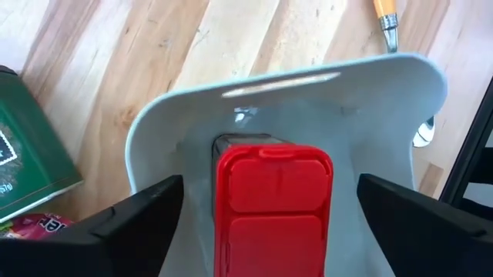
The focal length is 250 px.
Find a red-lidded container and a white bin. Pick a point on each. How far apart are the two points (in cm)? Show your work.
Red-lidded container: at (274, 176), depth ≈ 9.4 cm
White bin: at (350, 108), depth ≈ 18.4 cm
Difference in the image plane ≈ 7.5 cm
Depth difference = 18.4 - 9.4 = 9.0 cm
Total distance = √(difference in the image plane² + depth difference²) = √(7.5² + 9.0²) = 11.7 cm
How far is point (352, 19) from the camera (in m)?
0.18
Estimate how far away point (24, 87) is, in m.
0.15
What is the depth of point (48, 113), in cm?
15.8
